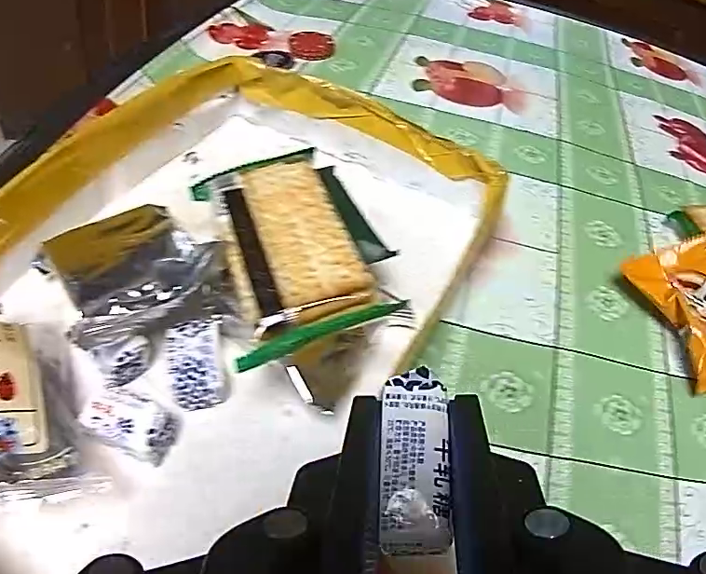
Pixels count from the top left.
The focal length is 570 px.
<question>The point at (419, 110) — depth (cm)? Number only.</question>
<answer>39.2</answer>
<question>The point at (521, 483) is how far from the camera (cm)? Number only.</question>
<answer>8.9</answer>
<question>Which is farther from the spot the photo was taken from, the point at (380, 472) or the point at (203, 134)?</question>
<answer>point at (203, 134)</answer>
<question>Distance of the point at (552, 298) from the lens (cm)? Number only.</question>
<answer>27.6</answer>
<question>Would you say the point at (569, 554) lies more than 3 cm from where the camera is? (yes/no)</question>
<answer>Yes</answer>
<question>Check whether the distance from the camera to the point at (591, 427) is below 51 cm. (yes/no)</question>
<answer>Yes</answer>
